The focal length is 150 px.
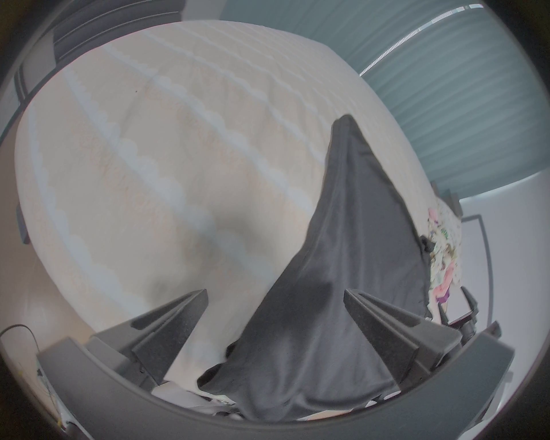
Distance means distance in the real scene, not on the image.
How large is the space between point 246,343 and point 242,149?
16.3 cm

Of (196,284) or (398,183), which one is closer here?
(196,284)

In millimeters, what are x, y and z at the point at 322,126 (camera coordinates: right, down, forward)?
(75, -146, 201)

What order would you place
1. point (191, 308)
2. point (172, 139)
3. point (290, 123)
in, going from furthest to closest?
1. point (290, 123)
2. point (172, 139)
3. point (191, 308)

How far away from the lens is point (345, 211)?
0.564 feet

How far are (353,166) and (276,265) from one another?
0.609 feet

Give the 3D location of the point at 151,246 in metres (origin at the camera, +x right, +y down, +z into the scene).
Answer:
(-0.082, 0.018, 0.081)

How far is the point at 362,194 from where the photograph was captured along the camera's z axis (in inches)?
8.00

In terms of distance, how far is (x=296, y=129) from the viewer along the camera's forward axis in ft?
0.555

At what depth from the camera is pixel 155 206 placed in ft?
0.283

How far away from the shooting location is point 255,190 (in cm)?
12.5

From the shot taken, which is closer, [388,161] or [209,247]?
[209,247]

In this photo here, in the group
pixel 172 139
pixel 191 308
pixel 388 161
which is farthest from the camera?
pixel 388 161

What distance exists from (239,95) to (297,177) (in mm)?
120

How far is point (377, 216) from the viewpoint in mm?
212

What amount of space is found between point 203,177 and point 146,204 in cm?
4.6

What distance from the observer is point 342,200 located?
175 millimetres

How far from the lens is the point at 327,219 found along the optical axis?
155 millimetres

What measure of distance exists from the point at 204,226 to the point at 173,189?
0.036 metres

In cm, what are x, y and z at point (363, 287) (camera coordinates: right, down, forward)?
(11.4, 8.6, 16.3)

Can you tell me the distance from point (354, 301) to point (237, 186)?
11.9 cm

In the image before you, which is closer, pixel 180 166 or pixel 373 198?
pixel 180 166

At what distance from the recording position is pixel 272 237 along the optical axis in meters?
0.124
